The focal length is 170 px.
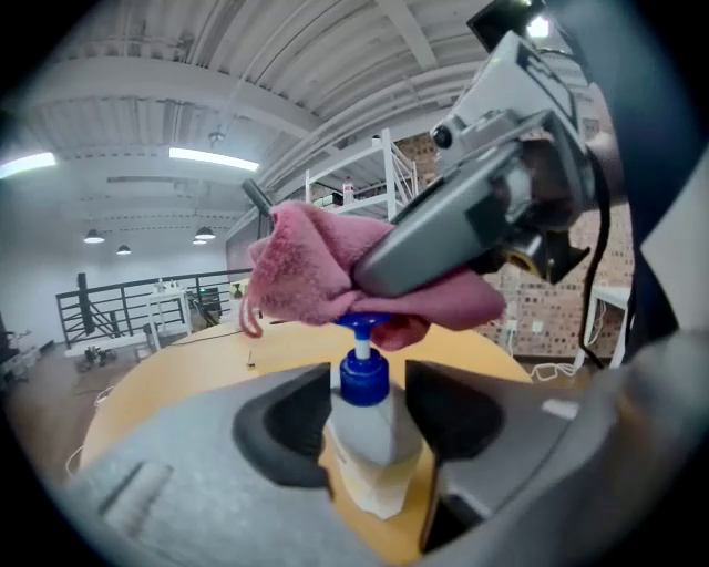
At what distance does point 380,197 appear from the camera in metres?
1.092

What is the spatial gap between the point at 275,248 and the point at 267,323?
0.372 meters

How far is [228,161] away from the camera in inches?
56.61

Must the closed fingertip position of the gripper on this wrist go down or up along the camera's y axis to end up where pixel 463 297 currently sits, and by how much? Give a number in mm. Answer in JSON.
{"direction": "up", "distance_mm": 44}

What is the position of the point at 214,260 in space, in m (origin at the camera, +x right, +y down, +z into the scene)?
(-4.542, -0.630, 4.119)

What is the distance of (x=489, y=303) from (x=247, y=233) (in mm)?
5126

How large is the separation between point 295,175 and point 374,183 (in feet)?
6.062

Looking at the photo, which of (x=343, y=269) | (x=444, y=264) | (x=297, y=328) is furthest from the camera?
(x=297, y=328)

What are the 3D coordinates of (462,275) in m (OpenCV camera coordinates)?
(0.056, -0.003, 0.085)

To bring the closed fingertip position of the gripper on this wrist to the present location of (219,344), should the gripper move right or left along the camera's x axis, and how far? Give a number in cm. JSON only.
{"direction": "left", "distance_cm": 43.7}

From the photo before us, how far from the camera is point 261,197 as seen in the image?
1.445ft

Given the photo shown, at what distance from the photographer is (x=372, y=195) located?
1769 millimetres

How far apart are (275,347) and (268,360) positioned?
3.4cm

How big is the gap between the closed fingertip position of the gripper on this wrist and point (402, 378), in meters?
0.228

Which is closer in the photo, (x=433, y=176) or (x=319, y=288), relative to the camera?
(x=319, y=288)

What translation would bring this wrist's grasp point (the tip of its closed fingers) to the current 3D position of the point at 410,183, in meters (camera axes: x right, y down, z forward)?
(0.477, -1.040, 1.389)

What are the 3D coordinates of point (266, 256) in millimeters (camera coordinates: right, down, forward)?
(-44, -11, 70)

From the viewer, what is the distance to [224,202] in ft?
10.481

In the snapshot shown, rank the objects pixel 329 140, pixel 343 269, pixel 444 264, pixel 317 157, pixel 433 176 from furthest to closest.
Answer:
pixel 317 157
pixel 329 140
pixel 433 176
pixel 343 269
pixel 444 264

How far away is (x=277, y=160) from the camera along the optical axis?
7.245 ft

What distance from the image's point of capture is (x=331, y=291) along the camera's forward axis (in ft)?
0.274

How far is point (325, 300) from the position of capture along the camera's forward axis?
0.083 metres

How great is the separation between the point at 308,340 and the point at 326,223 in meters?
0.351

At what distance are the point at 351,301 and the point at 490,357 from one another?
0.401m

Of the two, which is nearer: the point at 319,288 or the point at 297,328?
the point at 319,288

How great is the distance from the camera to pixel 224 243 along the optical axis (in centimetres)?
446.3

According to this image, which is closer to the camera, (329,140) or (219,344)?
(219,344)
